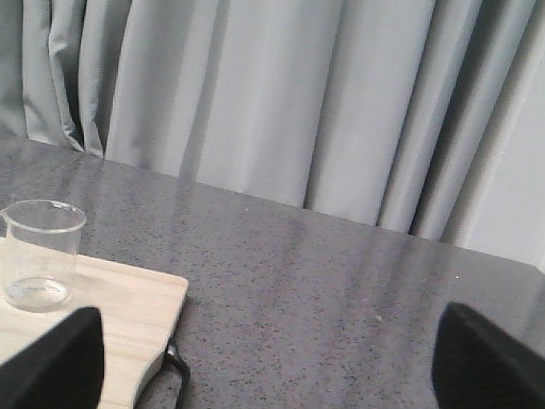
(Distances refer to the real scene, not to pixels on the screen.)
- Distance (the point at <194, 273>, the point at <423, 203>): 41.2 cm
- the point at <310, 378> or the point at <331, 254> nearer camera: the point at <310, 378>
- closer to camera (the point at <195, 389> vs the point at <67, 159>): the point at <195, 389>
- distance camera to the point at <315, 199>: 76.6 cm
- estimated depth of the point at <423, 203>: 76.8 cm
- sensor-to-point at <194, 273> distance: 48.8 cm
